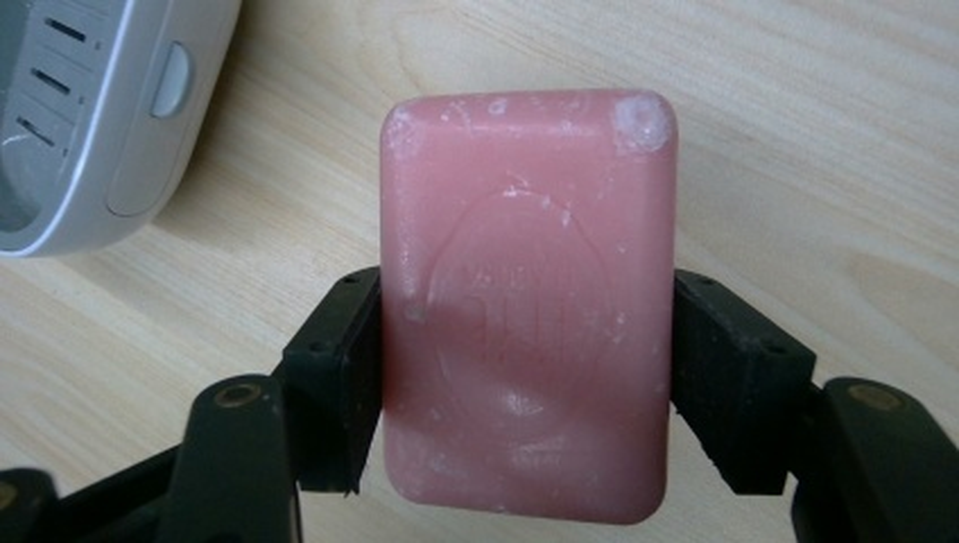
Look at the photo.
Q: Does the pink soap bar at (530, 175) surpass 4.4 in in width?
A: No
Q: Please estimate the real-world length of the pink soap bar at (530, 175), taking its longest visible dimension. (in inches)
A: Around 2.8 in
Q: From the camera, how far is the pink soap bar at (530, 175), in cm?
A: Around 7.9 cm
